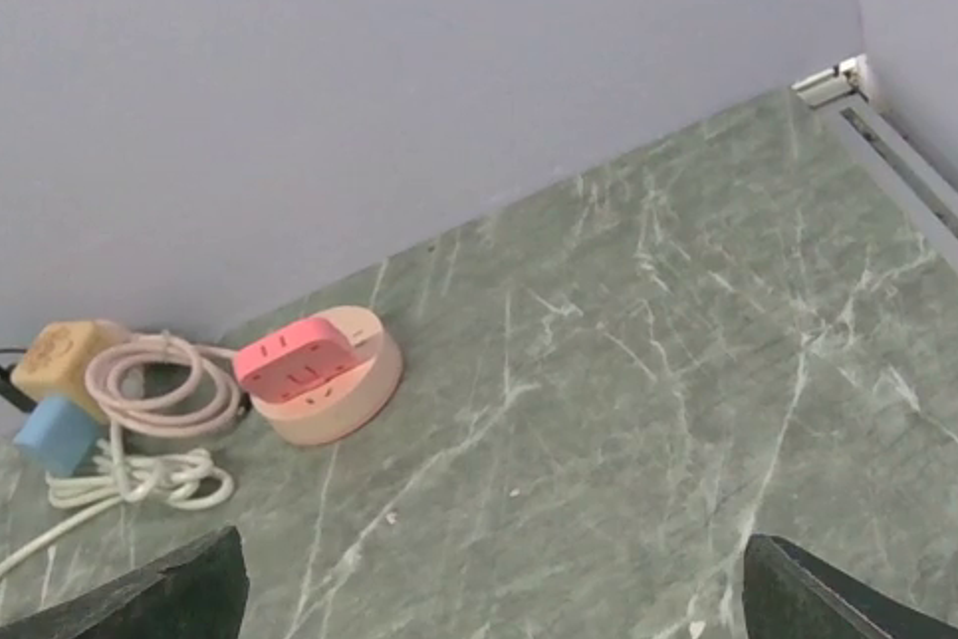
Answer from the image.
| the pink plug located at (292,360) forward distance from tips along the approach axis | 290 mm. |
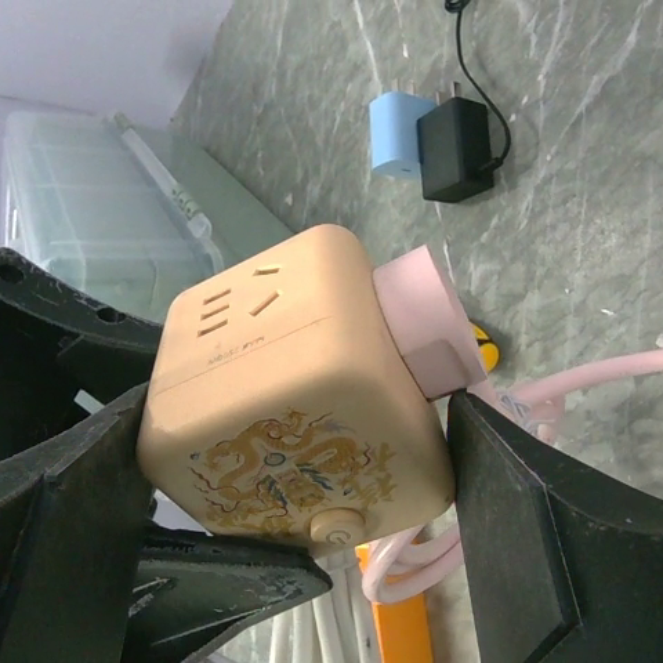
| the black power adapter located at (455,125) forward distance from tips along the approach axis | 213 mm. |
